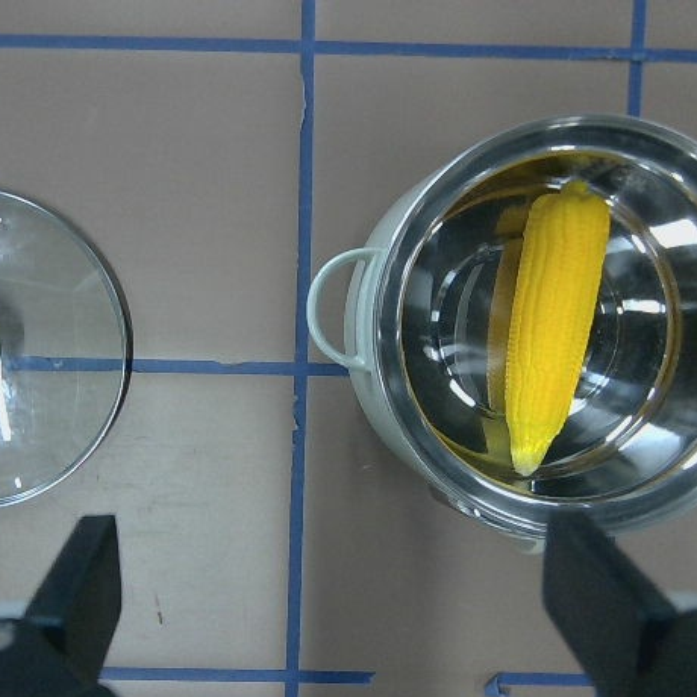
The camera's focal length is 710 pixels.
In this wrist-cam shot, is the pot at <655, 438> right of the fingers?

Yes

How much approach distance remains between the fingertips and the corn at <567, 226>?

Approximately 29.9cm

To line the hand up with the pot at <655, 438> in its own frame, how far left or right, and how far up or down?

Right 21.6cm, down 6.7cm

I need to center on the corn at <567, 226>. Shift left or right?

Right

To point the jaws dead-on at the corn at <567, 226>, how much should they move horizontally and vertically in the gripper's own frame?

Right 15.9cm, up 6.2cm

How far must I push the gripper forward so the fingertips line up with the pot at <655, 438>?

Approximately 27.8cm

